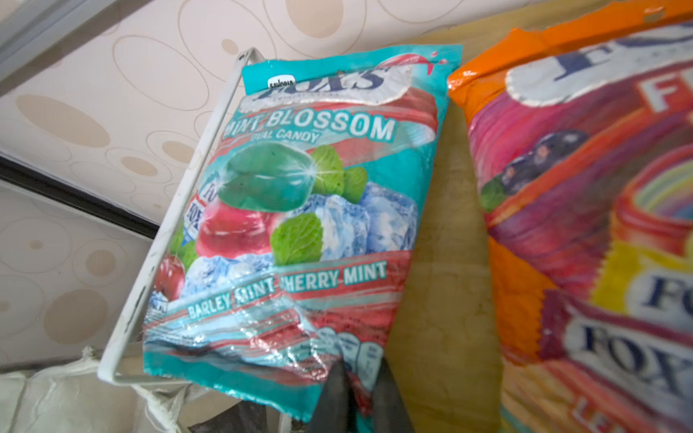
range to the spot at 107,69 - 36 centimetres
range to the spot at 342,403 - 7 centimetres
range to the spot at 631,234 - 6 centimetres
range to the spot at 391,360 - 10 centimetres
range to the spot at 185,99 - 39 centimetres
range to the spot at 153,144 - 48 centimetres
